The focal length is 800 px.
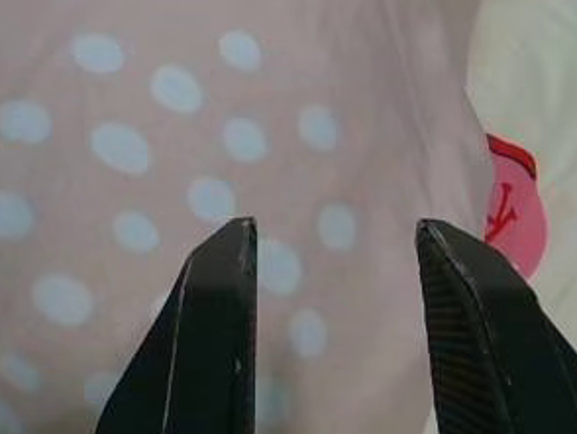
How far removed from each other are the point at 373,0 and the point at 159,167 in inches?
3.78

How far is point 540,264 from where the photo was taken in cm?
33.5

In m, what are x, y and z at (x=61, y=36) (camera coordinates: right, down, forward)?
(-0.063, -0.051, 0.215)

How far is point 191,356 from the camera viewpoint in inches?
3.19

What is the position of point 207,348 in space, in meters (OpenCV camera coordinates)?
(-0.008, 0.013, 0.082)

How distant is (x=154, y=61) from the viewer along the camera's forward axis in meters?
0.21

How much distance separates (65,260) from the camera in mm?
209

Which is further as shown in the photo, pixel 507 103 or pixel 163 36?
pixel 507 103

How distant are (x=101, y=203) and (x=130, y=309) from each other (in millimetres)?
29

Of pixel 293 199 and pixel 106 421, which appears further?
pixel 293 199

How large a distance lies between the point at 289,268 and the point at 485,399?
0.14 metres

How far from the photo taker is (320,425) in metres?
0.23

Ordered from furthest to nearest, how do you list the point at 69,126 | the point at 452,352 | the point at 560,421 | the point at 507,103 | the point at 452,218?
1. the point at 507,103
2. the point at 452,218
3. the point at 69,126
4. the point at 452,352
5. the point at 560,421

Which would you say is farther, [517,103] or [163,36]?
[517,103]

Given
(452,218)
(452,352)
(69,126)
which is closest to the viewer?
(452,352)

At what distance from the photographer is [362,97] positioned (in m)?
0.24

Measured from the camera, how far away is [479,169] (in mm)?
281

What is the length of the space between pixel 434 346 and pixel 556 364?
2.9 cm

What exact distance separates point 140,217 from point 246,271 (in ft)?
0.39

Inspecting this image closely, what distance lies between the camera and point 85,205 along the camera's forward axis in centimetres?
20.8

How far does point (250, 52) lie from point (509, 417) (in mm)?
165

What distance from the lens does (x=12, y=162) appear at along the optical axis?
0.21 meters

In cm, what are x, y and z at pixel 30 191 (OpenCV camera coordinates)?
(-6.9, -0.7, 20.9)
